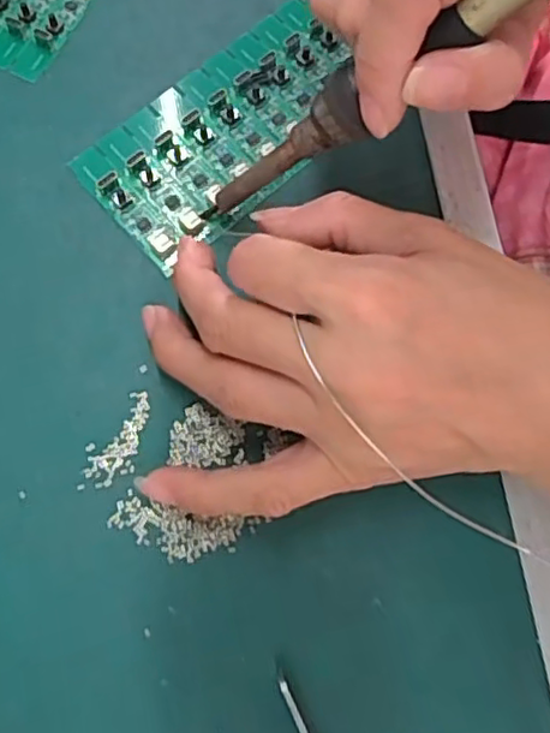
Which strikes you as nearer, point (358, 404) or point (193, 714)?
point (358, 404)

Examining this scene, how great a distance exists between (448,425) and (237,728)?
11.0cm

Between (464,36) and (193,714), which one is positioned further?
(193,714)

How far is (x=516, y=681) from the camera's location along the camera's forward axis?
0.817 feet

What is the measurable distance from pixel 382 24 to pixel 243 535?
16.4cm

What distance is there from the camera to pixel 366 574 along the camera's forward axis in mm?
252

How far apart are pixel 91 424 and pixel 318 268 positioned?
0.100 m

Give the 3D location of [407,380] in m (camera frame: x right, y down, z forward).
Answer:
(0.036, 0.001, 0.210)

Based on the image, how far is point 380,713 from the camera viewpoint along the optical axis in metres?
0.246

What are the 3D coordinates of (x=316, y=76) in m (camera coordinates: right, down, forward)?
(0.017, -0.123, 0.290)

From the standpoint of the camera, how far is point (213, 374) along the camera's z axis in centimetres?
23.3

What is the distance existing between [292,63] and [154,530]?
189 millimetres

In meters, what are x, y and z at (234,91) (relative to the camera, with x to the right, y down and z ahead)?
(-0.017, -0.115, 0.284)

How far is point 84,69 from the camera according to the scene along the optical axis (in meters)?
0.284

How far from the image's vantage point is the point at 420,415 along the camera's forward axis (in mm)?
216

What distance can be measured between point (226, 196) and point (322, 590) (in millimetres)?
134

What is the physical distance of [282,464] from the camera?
0.234 metres

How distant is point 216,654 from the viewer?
9.66 inches

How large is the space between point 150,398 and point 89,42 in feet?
0.506

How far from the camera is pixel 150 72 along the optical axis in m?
0.286
